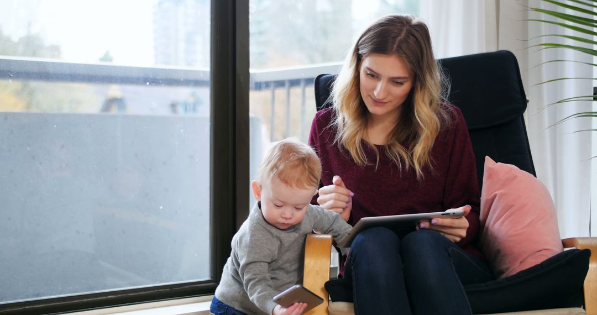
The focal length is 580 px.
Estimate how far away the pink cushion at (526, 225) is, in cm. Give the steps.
Edges: (489, 157), (511, 275)
True size ≈ 31.1 cm
Size in pixels = √((511 − 489)² + (275 − 157)²) = 120 px
Depth = focal length × true size / size in pixels = 580 × 31.1 / 120 = 150.3 cm
